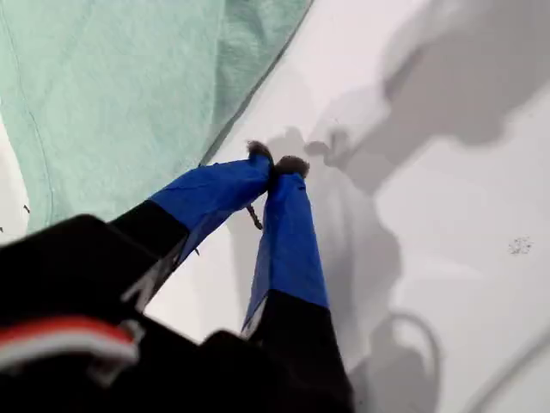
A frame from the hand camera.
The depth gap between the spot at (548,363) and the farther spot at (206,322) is 0.076 m.
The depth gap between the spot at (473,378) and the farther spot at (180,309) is 0.068 m.
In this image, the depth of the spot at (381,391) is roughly 0.199 m.
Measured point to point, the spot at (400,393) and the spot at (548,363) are 0.062 m apart.
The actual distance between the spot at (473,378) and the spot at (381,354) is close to 0.039 m.
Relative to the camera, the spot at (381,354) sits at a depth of 0.197 m.
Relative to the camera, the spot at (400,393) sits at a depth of 0.194 m.
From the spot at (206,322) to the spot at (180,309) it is 0.018 m.
